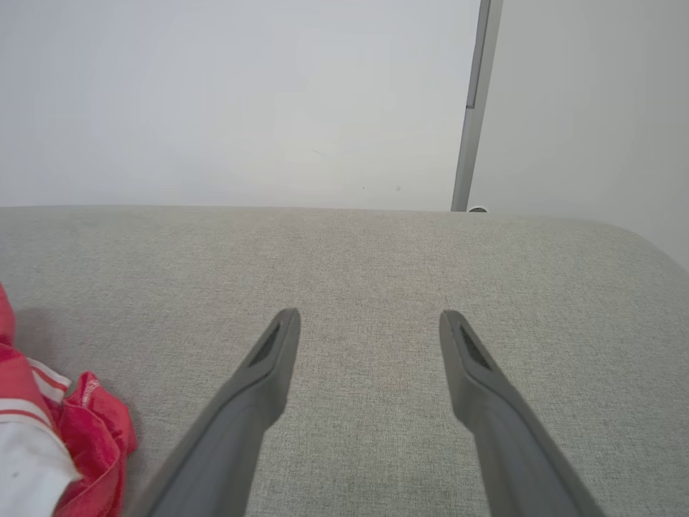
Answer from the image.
(1) From the camera's point of view, is pixel column 67, row 495 or pixel column 75, row 131 farther away?
Solution: pixel column 75, row 131
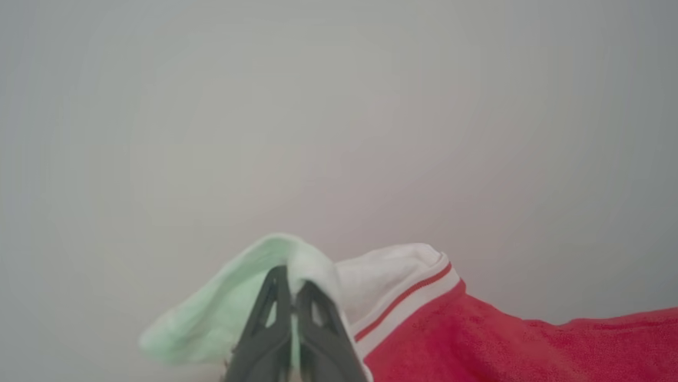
(2) From the camera's point of view, is pixel column 226, row 210 or pixel column 453, row 165 farther away?
Solution: pixel column 453, row 165
